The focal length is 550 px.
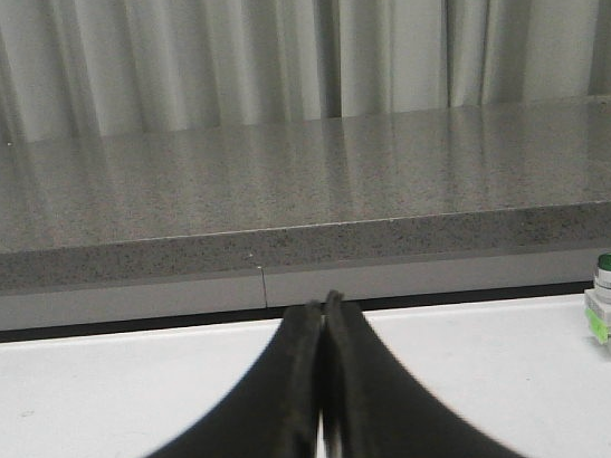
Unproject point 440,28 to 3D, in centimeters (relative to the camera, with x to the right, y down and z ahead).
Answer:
(25.9, -38.4, 103.5)

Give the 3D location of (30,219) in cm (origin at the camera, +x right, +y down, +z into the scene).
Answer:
(-30.7, -1.1, 62.7)

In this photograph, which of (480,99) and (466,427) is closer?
(466,427)

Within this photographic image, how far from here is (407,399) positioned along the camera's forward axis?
0.261 feet

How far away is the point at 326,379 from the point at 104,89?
113.2 cm

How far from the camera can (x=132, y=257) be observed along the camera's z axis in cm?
53.2

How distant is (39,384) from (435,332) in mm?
352

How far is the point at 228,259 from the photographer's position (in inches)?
20.98

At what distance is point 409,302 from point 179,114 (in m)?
0.742

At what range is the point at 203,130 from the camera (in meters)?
1.125

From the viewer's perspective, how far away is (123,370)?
0.498 m

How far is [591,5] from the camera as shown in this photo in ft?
3.421

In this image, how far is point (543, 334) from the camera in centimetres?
48.0

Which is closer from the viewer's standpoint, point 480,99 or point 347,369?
point 347,369

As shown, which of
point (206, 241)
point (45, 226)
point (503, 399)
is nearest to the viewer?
point (503, 399)

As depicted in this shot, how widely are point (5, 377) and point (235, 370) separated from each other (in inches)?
8.25

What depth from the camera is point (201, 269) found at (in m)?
0.538

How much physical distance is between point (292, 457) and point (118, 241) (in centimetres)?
49.4

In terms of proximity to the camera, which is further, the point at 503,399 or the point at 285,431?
the point at 503,399

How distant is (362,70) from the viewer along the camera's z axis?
1093 mm

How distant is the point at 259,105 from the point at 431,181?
590 mm

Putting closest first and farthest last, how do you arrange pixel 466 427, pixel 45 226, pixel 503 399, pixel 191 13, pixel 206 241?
pixel 466 427, pixel 503 399, pixel 206 241, pixel 45 226, pixel 191 13

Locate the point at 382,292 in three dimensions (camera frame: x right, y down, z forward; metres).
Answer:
(0.078, 0.063, 0.550)
